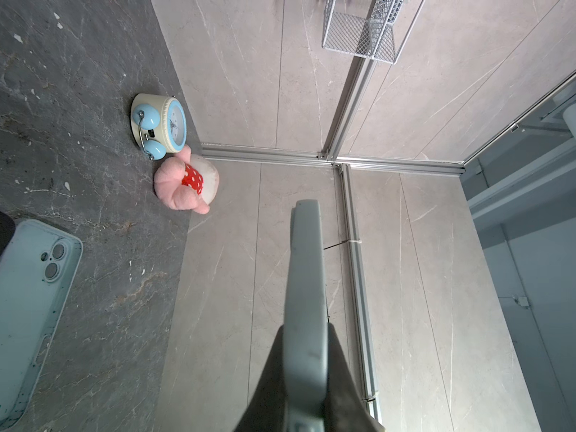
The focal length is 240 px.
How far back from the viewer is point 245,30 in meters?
0.475

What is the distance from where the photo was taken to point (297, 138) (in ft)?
2.487

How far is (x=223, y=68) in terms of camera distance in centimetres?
55.0

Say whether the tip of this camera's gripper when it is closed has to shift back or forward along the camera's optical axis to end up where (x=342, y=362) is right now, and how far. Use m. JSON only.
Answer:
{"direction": "back", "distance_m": 0.023}

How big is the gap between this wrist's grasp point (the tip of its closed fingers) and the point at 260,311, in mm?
599

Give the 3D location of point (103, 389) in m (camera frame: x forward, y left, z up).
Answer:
(0.353, 0.242, -0.214)

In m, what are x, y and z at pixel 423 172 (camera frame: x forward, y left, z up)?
(0.859, -0.507, 0.153)

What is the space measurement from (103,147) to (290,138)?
522mm

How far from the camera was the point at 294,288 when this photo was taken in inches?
2.85

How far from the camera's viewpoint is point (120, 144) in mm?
354

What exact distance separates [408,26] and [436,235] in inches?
23.29

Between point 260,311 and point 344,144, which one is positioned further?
point 344,144

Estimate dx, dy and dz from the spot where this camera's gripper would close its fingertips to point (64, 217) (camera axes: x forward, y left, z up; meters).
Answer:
(0.175, 0.237, 0.046)

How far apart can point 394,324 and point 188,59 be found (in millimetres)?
803

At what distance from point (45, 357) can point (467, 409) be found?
0.849m

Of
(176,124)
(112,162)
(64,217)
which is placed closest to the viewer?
(64,217)

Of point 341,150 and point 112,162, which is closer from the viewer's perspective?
point 112,162

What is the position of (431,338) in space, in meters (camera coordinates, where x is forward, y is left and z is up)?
(0.663, -0.406, -0.321)

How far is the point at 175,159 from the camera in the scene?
0.444 metres

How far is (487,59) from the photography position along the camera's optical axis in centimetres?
50.0

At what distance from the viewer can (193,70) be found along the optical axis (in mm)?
554

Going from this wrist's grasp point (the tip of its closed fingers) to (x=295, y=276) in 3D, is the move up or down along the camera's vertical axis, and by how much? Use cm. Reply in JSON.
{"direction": "up", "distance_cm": 3.0}

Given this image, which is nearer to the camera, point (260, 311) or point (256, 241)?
point (260, 311)

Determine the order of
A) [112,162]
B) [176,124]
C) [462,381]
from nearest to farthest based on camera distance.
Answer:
[112,162] → [176,124] → [462,381]

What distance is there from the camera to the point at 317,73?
556 mm

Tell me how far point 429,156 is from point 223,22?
2.446 ft

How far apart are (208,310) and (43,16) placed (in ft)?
1.887
